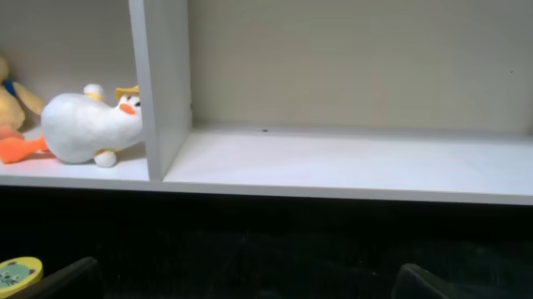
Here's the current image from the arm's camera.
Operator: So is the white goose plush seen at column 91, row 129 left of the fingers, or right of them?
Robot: My answer: left.
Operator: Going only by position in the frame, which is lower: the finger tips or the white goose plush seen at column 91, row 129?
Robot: In the frame, the finger tips appear lower than the white goose plush seen at column 91, row 129.
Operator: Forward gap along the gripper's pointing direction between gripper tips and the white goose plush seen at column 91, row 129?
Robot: 22.8 centimeters or so.
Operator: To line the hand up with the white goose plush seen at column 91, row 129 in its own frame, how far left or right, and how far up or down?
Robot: It's 17.0 centimeters to the left and 4.0 centimeters down in the gripper's frame.
